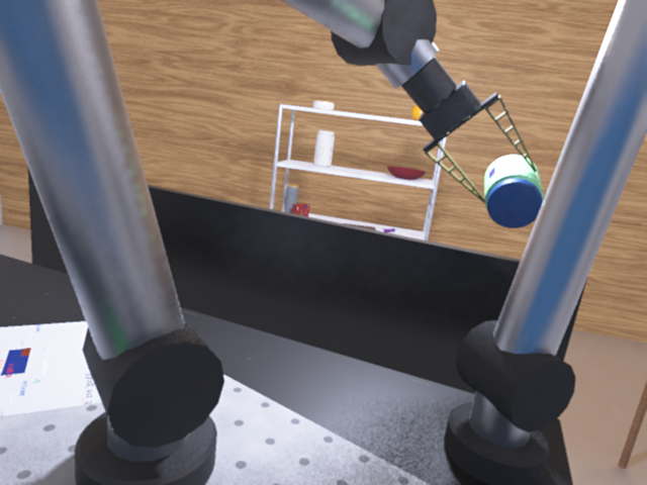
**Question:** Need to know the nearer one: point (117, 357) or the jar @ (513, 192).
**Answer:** point (117, 357)

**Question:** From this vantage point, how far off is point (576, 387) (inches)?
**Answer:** around 92.4 in

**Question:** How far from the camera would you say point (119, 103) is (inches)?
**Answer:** around 12.4 in

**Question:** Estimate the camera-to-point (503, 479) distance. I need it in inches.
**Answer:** around 18.0 in

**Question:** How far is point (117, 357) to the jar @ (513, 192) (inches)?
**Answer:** around 19.7 in

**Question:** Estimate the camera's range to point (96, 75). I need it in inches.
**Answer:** around 11.6 in

